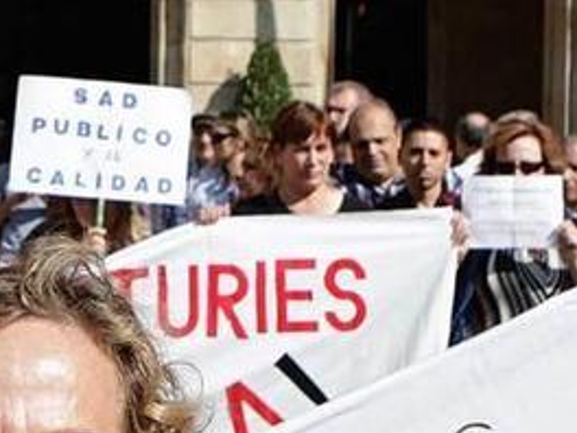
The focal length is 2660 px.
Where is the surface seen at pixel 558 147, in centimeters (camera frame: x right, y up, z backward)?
(101, 26, -1013)

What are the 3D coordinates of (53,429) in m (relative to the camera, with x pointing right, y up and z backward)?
(-0.21, -0.19, -2.41)

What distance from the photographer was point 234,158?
43.4ft

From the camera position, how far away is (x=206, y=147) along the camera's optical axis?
13.8 m

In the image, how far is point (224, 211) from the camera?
907cm

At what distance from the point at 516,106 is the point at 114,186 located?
15.0m

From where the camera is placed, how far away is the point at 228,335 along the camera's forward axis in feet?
27.8

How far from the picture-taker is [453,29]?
81.0ft

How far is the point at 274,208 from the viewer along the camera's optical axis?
9667mm

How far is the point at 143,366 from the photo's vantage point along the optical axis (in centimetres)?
257

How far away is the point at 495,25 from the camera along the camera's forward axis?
81.1 ft

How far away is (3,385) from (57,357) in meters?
0.06

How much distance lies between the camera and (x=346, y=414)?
11.7ft

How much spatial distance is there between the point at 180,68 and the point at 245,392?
12267 millimetres

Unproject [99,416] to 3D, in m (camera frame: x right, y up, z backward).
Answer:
(-0.17, -0.19, -2.46)

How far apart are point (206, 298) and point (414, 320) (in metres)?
0.67
